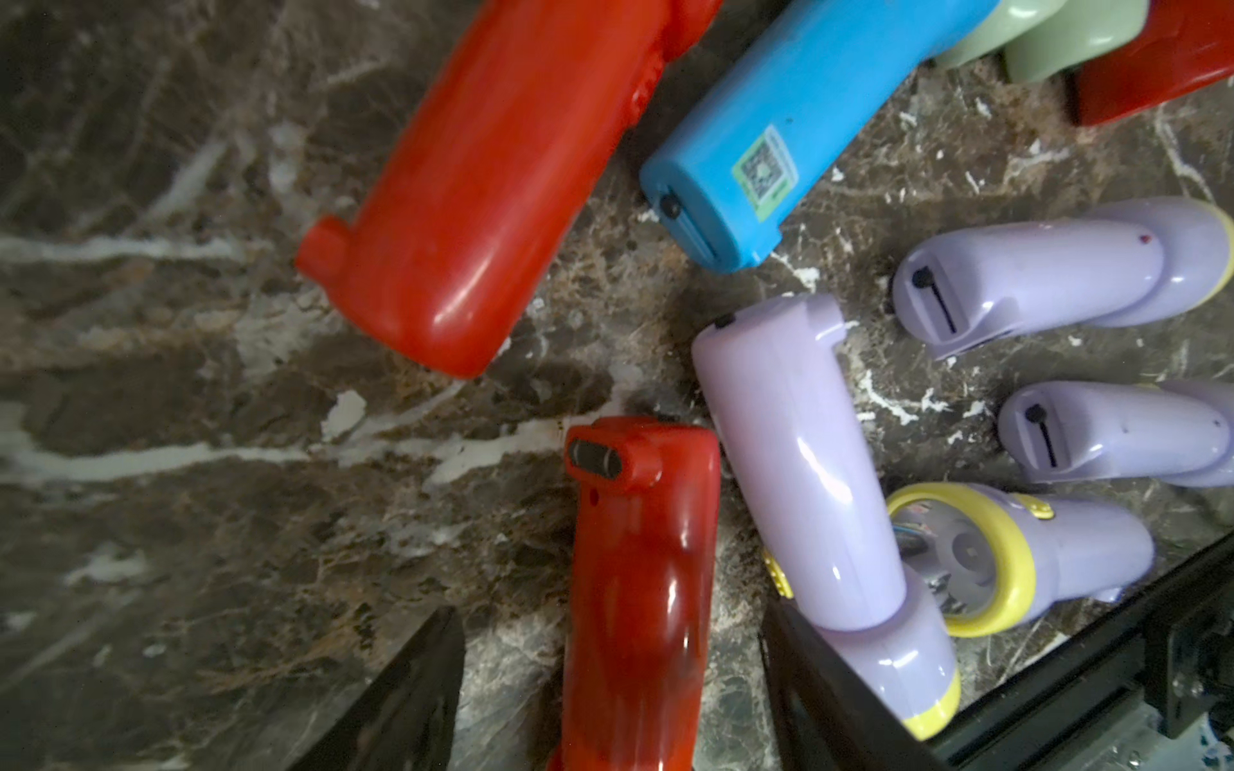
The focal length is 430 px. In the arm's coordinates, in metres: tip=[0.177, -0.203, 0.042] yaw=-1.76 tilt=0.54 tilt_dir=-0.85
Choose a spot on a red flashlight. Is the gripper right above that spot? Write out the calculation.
Red flashlight: pixel (641, 567)
Where the gripper would land: (602, 613)
Gap right in the image ≈ 0.009 m
Gap up in the image ≈ 0.011 m
Image right, in the arm's axes = (cos(yaw), sin(yaw)) = (cos(-1.76), sin(-1.76)) = (-0.188, -0.982)
Image up, in the arm's axes = (-sin(yaw), cos(yaw)) = (0.982, -0.188)
Move = gap right × image right + gap up × image up = 0.009 × (-0.188, -0.982) + 0.011 × (0.982, -0.188) = (0.009, -0.011) m
Goal = tip + move = (0.177, -0.203) + (0.009, -0.011) = (0.186, -0.214) m
Distance to move = √(0.009² + (-0.011)²) = 0.014 m
Lined up (within 0.02 m)? 0.014 < 0.02, so yes
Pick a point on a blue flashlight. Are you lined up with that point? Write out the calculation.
Blue flashlight: pixel (801, 120)
Where the gripper would land: (602, 613)
Gap right in the image ≈ 0.049 m
Gap up in the image ≈ 0.109 m
Image right, in the arm's axes = (cos(yaw), sin(yaw)) = (cos(-1.76), sin(-1.76)) = (-0.188, -0.982)
Image up, in the arm's axes = (-sin(yaw), cos(yaw)) = (0.982, -0.188)
Move = gap right × image right + gap up × image up = 0.049 × (-0.188, -0.982) + 0.109 × (0.982, -0.188) = (0.098, -0.069) m
Goal = tip + move = (0.177, -0.203) + (0.098, -0.069) = (0.275, -0.272) m
Distance to move = √(0.098² + (-0.069)²) = 0.120 m
Lined up (within 0.02 m)? 0.120 ≥ 0.02, so no
